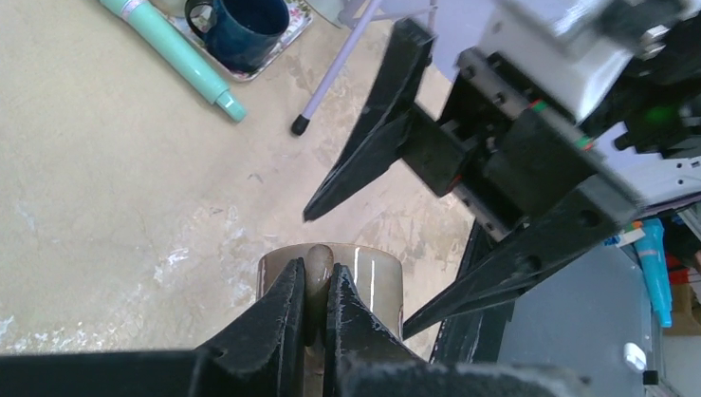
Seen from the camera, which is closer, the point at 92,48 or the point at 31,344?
the point at 31,344

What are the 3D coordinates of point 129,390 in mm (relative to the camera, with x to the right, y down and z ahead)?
(-17, 15, 30)

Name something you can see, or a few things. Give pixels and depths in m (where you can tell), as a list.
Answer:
- teal tube (165, 42): 0.466 m
- patterned tray (292, 30)

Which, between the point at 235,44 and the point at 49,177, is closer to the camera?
the point at 49,177

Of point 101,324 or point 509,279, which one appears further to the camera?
point 101,324

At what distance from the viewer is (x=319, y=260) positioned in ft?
0.45

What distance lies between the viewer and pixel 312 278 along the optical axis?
12.8 cm

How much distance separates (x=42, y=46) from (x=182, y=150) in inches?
6.82

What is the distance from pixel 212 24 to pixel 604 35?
44.9cm

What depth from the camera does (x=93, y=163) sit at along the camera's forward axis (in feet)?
1.33

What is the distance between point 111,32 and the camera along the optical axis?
46.5 centimetres

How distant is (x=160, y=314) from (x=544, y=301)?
64.0 centimetres

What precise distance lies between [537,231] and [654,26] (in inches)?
3.28

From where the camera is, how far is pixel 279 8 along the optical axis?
20.36 inches

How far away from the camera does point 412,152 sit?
25.8cm

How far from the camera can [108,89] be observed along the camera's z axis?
0.44 metres

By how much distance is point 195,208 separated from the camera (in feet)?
1.47

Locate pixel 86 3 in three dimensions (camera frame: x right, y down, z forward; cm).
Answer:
(-30.4, -22.5, 46.1)
